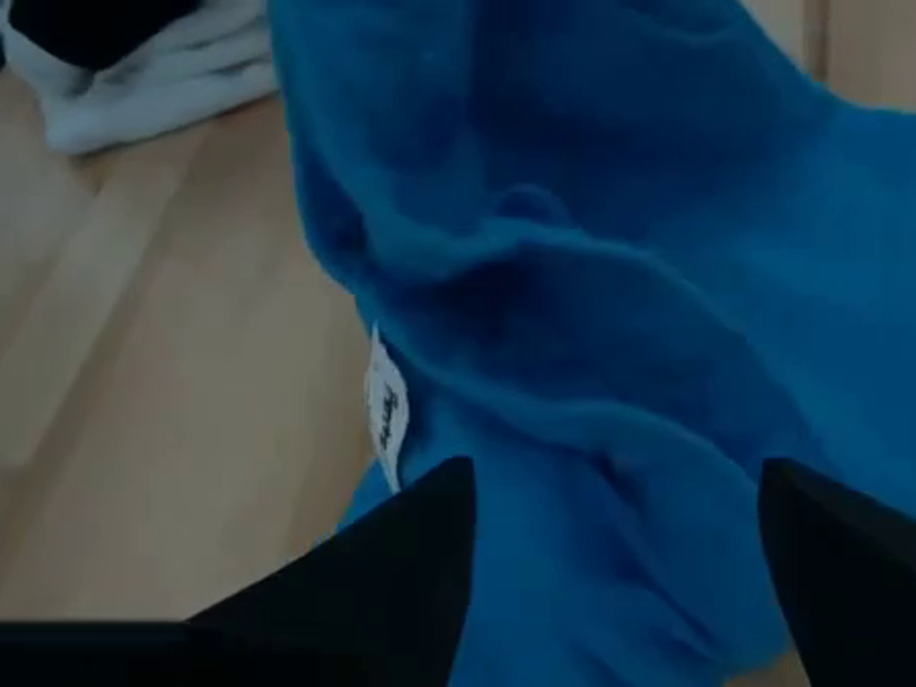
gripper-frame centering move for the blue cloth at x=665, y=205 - 3 cm right / 3 cm up
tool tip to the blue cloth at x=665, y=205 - 14 cm
